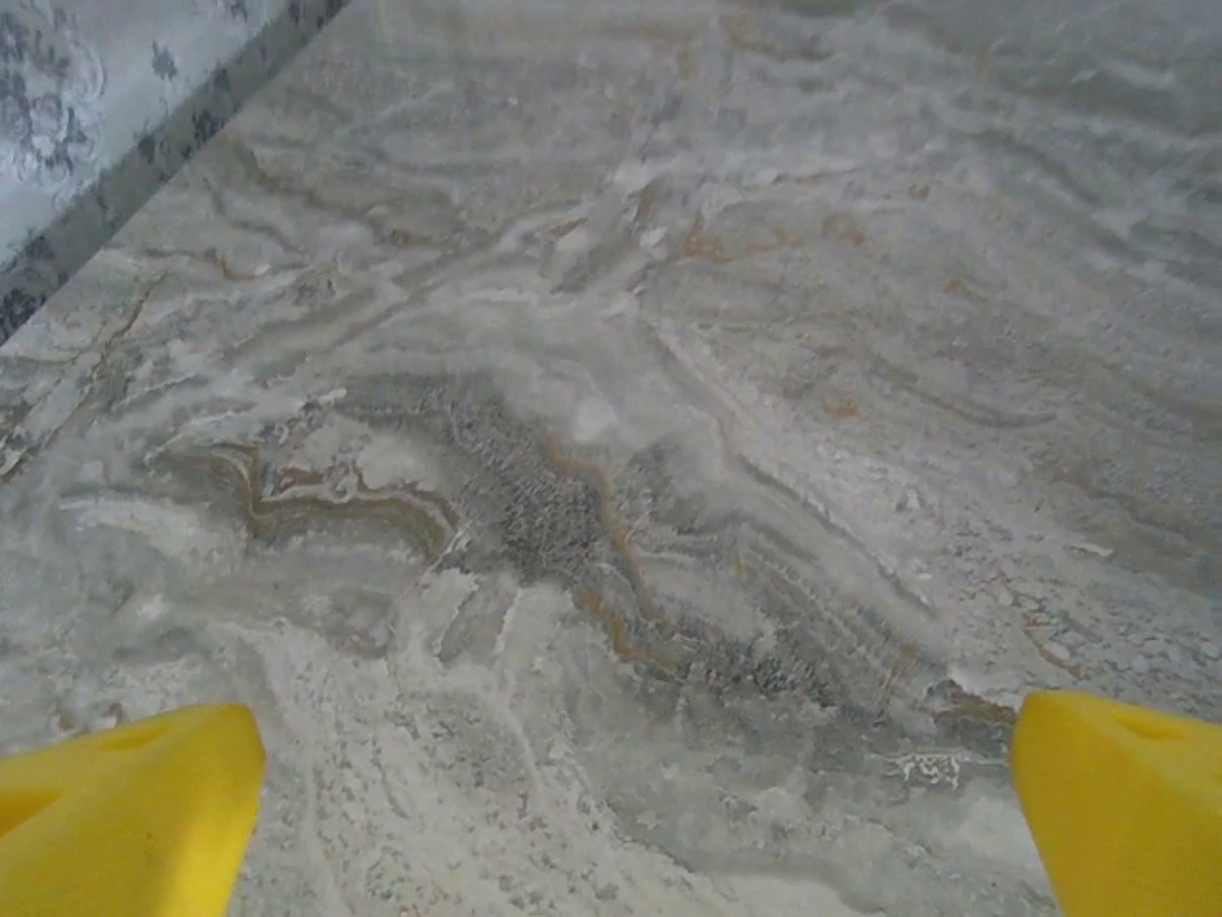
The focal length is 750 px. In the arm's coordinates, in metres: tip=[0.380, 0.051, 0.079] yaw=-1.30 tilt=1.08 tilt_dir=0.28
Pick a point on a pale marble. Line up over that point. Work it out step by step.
Pale marble: pixel (600, 411)
Going straight down, the gripper lands at: (633, 837)
Gap right in the image ≈ -0.008 m
Gap up in the image ≈ 0.104 m
Image right, in the arm's axes = (cos(yaw), sin(yaw)) = (cos(-1.30), sin(-1.30)) = (0.267, -0.964)
Image up, in the arm's axes = (-sin(yaw), cos(yaw)) = (0.964, 0.267)
Move = gap right · image right + gap up · image up = -0.008 · (0.267, -0.964) + 0.104 · (0.964, 0.267) = (0.098, 0.035) m
Target = tip + move = (0.380, 0.051) + (0.098, 0.035) = (0.478, 0.086) m
Distance to move = √(0.098² + 0.035²) = 0.104 m
Lined up to begin with (within 0.02 m)? 0.104 ≥ 0.02, so no
